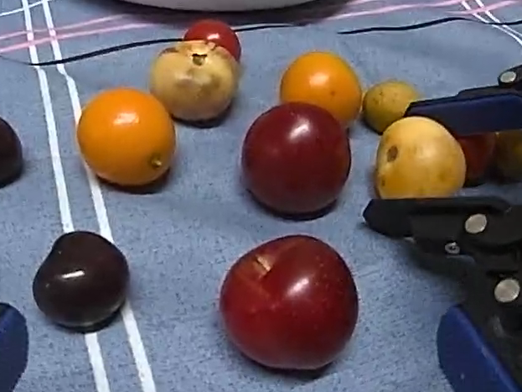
- Which way should the orange at (126,129) slide to reach the farther side edge of the photo, left or right?
- right
- Suppose something hits the orange at (126,129) on the side next to the dark red apple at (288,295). Does the orange at (126,129) move right or left in the image?
- left
- Treating the picture as a map oriented with south at the top, which is further south: the dark red apple or the orange at (126,129)?
- the orange
